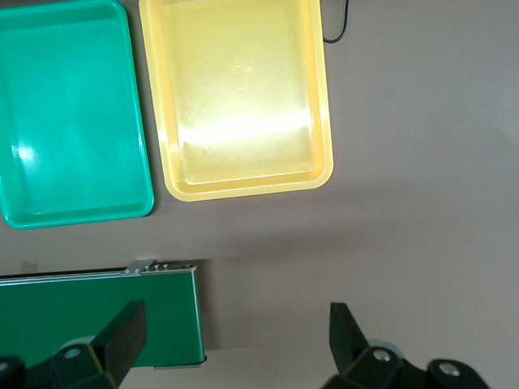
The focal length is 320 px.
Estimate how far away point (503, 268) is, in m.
0.530
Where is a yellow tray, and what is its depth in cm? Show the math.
Location: (237, 65)
Opposite edges: (153, 101), (325, 86)
Size in pixels = √((325 − 153)² + (101 − 86)²) = 173 px
Actual size ≈ 26.3 cm
Distance = focal length × actual size ÷ size in pixels = 320 × 26.3 ÷ 173 = 48.6 cm
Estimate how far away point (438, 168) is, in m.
0.510
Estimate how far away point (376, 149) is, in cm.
50.8
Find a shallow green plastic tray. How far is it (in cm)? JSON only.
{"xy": [75, 160], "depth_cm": 51.8}
